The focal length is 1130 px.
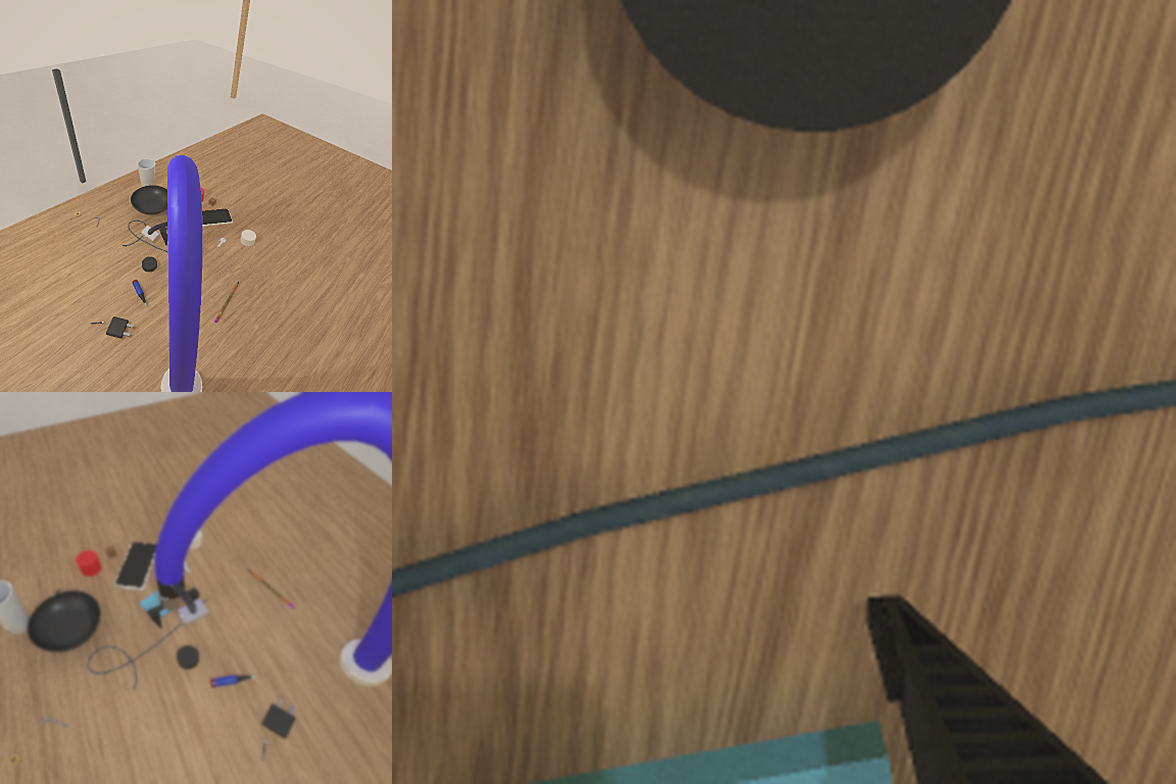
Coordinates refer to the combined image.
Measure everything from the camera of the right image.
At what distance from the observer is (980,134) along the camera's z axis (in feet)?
0.462

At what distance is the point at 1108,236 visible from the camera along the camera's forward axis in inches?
5.81

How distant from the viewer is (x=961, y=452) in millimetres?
158

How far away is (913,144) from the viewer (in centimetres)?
14.0
